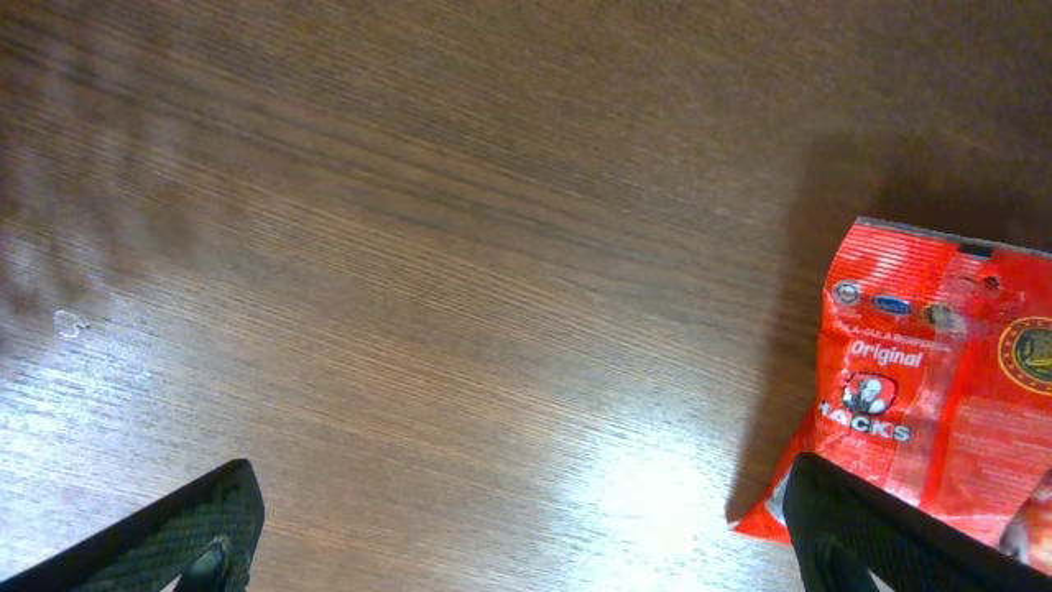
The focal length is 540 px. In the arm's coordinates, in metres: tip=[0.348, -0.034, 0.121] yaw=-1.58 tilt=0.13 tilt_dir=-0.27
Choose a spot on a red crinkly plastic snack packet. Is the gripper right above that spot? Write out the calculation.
Red crinkly plastic snack packet: at (929, 418)
Where the gripper would land: (514, 275)
Error right in the image ≈ 0.152 m
Error up in the image ≈ -0.041 m
Image right, in the arm's axes = (cos(yaw), sin(yaw)) = (cos(-1.58), sin(-1.58)) = (-0.009, -1.000)
Image up, in the arm's axes = (-sin(yaw), cos(yaw)) = (1.000, -0.009)
Move = error right * image right + error up * image up = 0.152 * (-0.009, -1.000) + (-0.041) * (1.000, -0.009) = (-0.042, -0.152) m
New position = tip + move = (0.348, -0.034) + (-0.042, -0.152) = (0.306, -0.186) m
Distance to move = sqrt((-0.042)^2 + (-0.152)^2) = 0.158 m
Lined up (within 0.02 m)? 0.158 >= 0.02, so no
